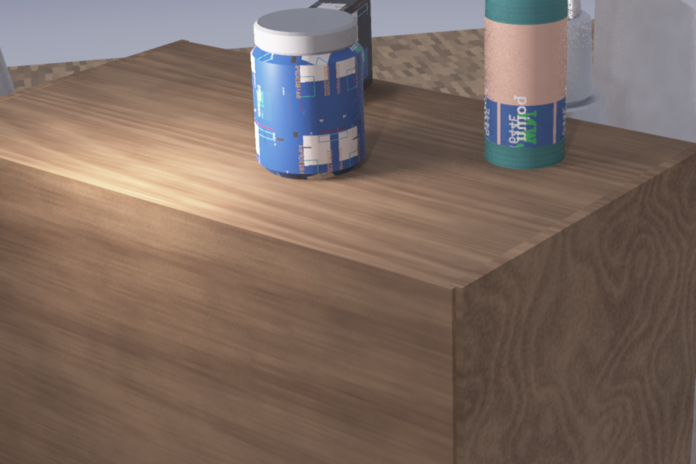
- How much distance separates the camera from the spot at column 74, row 201?
- The depth is 102.3 cm.
- Depth of the spot at column 494, row 65 from the viewer?
- Somewhere near 99.1 cm.
- How far are the spot at column 494, row 65 and the jar at pixel column 308, row 93 from each other?
- My estimate is 12.1 cm.
- From the camera, how far is the spot at column 476, row 96?
- The depth is 533.5 cm.
- What's the depth of the jar at pixel column 308, row 93 in this frame?
- 97.3 cm from the camera.
